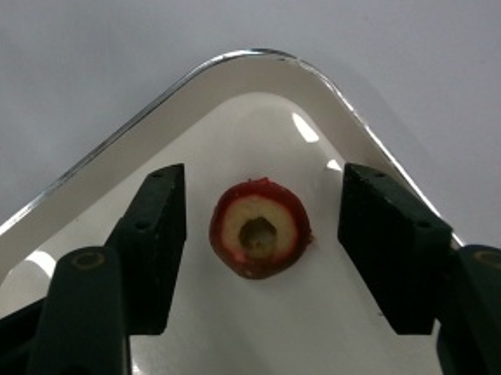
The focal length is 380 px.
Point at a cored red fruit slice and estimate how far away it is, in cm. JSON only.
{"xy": [260, 226], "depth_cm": 10.7}
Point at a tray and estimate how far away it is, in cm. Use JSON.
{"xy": [254, 118], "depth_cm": 12.5}
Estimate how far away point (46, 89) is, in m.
0.14
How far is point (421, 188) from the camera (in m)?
0.12
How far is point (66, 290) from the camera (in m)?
0.06
